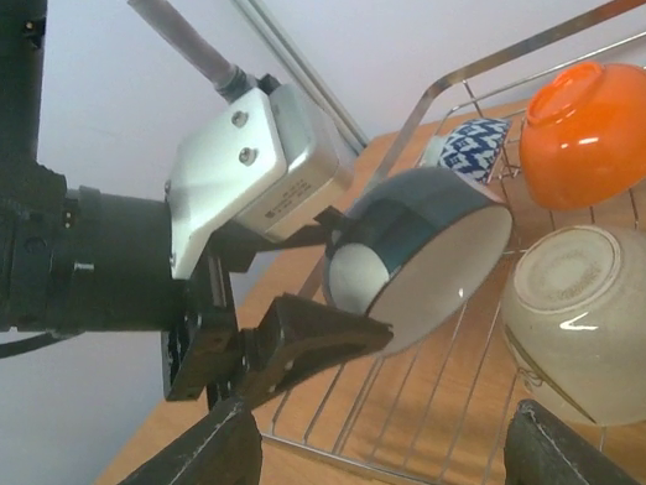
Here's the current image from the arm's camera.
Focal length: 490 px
gripper too close to the dish rack seen at [415, 418]. which way should it move sideways, left or right? Left.
Tell me if the orange bowl seen at [604, 124] is on the left or right side of the fingertips as seen in the image. Right.
Reply with right or left: which side of the beige bowl seen at [613, 326] is the dish rack seen at [415, 418] on in the image? Left.
Should the gripper move down or up in the image to stay away from the orange bowl seen at [604, 124]? Down.
Thinking about the dish rack seen at [415, 418], would the beige bowl seen at [613, 326] need to go farther away from the camera or closer to the camera to end up in the same spot? Farther.
Would the gripper's fingertips be past the orange bowl seen at [604, 124] after a 60 centimeters push forward? (Y/N) Y.
